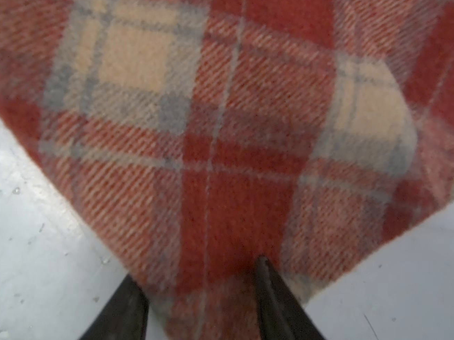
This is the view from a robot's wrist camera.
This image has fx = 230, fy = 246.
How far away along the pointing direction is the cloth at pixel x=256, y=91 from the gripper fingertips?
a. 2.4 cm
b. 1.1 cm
a.

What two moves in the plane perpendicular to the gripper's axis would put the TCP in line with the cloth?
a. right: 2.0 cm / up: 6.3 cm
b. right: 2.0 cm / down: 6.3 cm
a.

